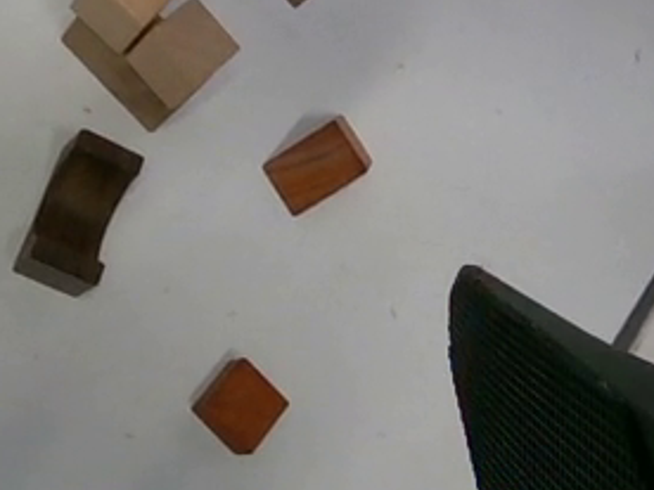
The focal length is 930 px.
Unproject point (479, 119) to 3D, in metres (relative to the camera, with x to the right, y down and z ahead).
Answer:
(0.085, -0.071, 0.533)

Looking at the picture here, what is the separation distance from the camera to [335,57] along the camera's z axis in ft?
1.599

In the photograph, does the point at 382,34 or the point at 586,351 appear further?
the point at 382,34

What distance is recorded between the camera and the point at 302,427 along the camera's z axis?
429 millimetres

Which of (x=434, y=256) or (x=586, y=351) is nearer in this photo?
(x=586, y=351)

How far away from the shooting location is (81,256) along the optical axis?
36.1 centimetres

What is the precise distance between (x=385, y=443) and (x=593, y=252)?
187 mm

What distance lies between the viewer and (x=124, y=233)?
0.402 metres

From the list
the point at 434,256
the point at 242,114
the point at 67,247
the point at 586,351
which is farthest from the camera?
the point at 434,256

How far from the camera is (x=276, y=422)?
42.3 cm

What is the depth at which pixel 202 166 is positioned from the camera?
0.431m

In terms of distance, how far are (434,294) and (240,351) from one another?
11.7 centimetres

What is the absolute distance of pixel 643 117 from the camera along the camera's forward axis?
610mm

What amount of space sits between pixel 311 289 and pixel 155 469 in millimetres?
114

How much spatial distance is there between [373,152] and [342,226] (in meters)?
0.047

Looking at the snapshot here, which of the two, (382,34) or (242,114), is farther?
(382,34)

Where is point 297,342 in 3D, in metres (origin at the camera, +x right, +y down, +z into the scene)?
(-0.015, 0.045, 0.437)

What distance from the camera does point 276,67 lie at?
0.466 metres

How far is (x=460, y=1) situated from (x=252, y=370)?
0.873ft

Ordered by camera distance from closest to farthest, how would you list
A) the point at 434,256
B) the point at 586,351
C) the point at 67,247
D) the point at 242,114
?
the point at 586,351
the point at 67,247
the point at 242,114
the point at 434,256

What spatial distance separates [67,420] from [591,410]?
0.309 meters

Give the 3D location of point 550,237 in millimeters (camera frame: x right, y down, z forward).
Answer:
(124, -5, 541)

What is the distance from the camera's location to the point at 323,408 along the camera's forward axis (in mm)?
438
